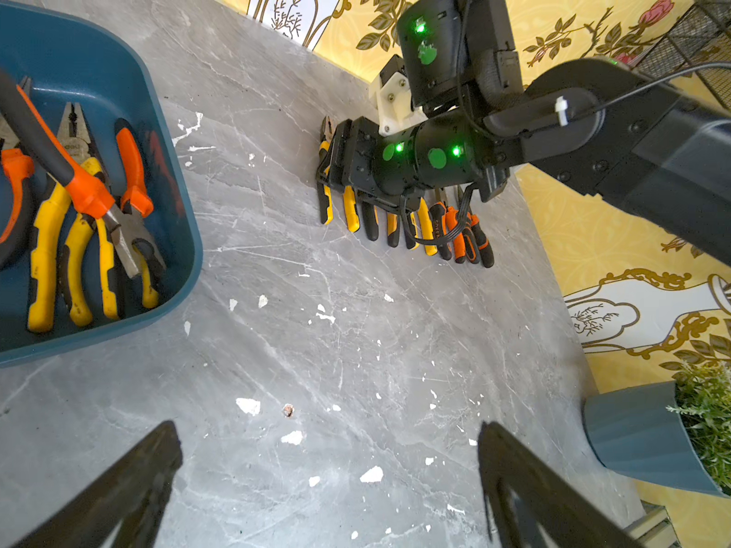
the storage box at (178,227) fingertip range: 8.0 inches.
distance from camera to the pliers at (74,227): 9.2 inches.
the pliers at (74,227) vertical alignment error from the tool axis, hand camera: Up: 0.3 inches.
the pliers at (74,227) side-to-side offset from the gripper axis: Left: 7.5 inches.
